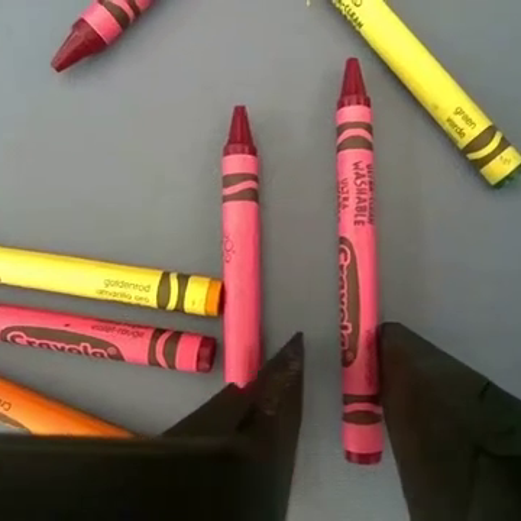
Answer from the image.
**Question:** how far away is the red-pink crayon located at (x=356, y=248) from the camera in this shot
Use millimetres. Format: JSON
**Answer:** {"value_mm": 102}

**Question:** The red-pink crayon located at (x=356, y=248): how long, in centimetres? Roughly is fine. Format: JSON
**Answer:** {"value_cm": 9}

